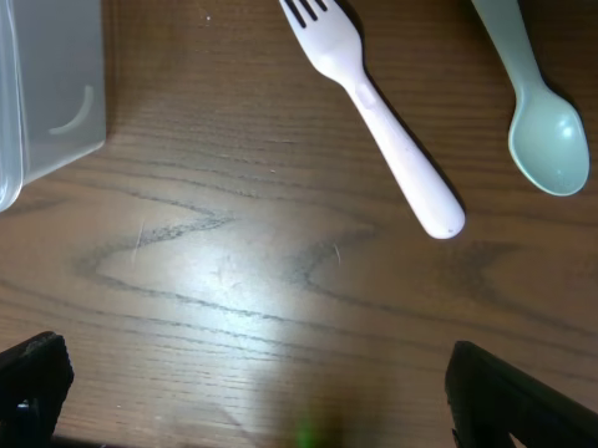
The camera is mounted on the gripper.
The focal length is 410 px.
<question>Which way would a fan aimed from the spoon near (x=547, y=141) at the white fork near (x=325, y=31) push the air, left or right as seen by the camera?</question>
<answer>left</answer>
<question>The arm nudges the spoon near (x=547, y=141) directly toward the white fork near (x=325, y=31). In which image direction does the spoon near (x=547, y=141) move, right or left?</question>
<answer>left</answer>
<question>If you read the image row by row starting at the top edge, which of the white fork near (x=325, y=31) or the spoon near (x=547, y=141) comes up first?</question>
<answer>the white fork</answer>
